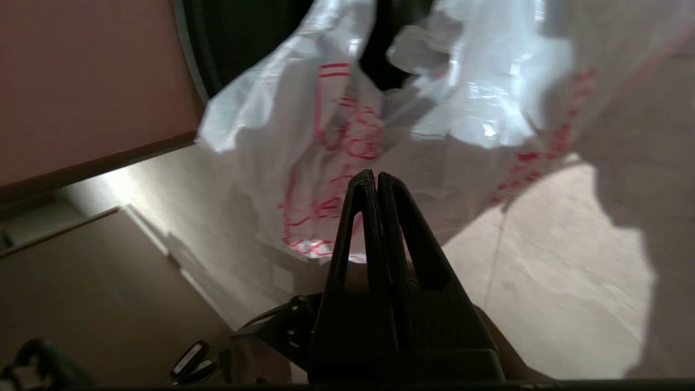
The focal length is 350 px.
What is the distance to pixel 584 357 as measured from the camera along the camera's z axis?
0.479m

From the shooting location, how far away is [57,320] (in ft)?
3.470

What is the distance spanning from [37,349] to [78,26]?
49.5cm

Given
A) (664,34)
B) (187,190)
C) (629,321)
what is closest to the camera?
(664,34)

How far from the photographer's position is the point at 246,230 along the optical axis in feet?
2.942

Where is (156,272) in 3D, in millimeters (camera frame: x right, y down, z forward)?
(-681, 265, 1268)

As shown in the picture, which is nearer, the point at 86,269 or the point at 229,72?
the point at 229,72

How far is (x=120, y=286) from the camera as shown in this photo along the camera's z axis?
1.187 metres

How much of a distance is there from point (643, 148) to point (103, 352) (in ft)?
4.425

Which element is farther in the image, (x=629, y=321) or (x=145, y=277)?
(x=145, y=277)

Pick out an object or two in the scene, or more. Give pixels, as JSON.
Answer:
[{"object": "red drawing", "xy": [336, 136]}]

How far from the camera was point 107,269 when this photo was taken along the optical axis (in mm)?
1202

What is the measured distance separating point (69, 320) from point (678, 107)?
1.442 m

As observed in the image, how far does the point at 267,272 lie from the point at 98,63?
1.868 ft

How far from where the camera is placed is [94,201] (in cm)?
170.2

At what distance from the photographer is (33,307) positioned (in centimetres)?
105.2

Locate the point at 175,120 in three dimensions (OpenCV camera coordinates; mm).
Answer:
(-358, -163, 737)

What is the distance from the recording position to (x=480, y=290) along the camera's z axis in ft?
1.776
